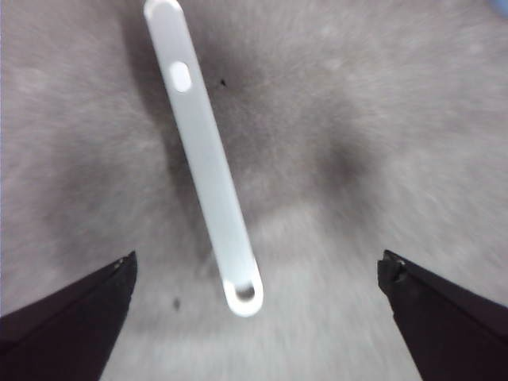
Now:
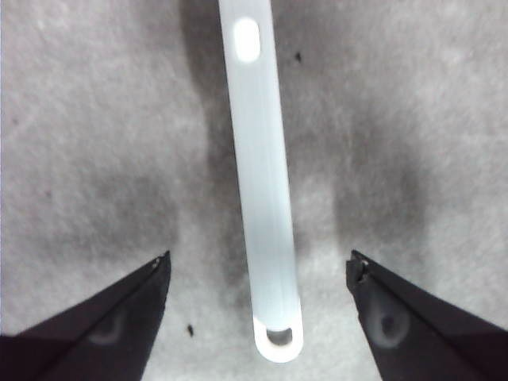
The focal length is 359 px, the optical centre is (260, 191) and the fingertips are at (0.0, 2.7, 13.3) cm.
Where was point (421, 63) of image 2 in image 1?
[312, 73]
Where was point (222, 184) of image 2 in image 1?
[182, 186]
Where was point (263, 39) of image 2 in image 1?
[192, 73]
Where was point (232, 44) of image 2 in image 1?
[171, 82]
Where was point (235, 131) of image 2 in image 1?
[184, 142]
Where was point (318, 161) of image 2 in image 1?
[252, 155]
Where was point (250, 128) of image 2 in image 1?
[194, 138]
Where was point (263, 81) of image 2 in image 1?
[198, 103]
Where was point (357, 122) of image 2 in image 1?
[275, 122]
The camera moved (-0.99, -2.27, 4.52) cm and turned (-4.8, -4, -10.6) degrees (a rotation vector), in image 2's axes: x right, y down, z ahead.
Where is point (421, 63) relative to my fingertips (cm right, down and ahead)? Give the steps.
In image 1: (312, 73)
Lens distortion: small
Corrected for the turn = (312, 73) rotated by (4.8, 4, 10.6) degrees = (365, 51)
Parallax in x = 365 - 421 = -56 px
Pixels from centre = 365 - 260 = 105 px
Depth = (focal length * move right - pixels from centre * move ahead) / parallax = (359 * (-0.99) - 105 * 4.52) / (-56) = (-355.41 - 474.6) / (-56) = -830.01 / (-56) = 14.8 cm
Right of the camera = (x - centre x) * depth / focal length = (421 - 260) * 14.8 / 359 = 6.6 cm
Down from the camera = (y - centre y) * depth / focal length = (63 - 191) * 14.8 / 359 = -5.3 cm
Offset = (right, down, depth) - fingertips = (6.6, -5.3, 14.8) - (0.0, 2.7, 13.3) = (6.6, -8.0, 1.5) cm
If I closed now, would that point be between the fingertips? no
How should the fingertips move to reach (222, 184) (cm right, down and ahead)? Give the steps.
In image 1: (182, 186)
Lens distortion: small
Corrected for the turn = (182, 186) rotated by (4.8, 4, 10.6) degrees = (212, 144)
Parallax in y = 144 - 184 = -40 px
Pixels from centre = 144 - 191 = -47 px
Depth = (focal length * move down - pixels from centre * move ahead) / parallax = (359 * (-2.27) - (-47) * 4.52) / (-40) = (-814.93 - (-212.44)) / (-40) = -602.49 / (-40) = 15.1 cm
Right of the camera = (x - centre x) * depth / focal length = (222 - 260) * 15.1 / 359 = -1.6 cm
Down from the camera = (y - centre y) * depth / focal length = (184 - 191) * 15.1 / 359 = -0.3 cm
Offset = (right, down, depth) - fingertips = (-1.6, -0.3, 15.1) - (0.0, 2.7, 13.3) = (-1.6, -3.0, 1.8) cm
If I closed now, would that point be between the fingertips? no
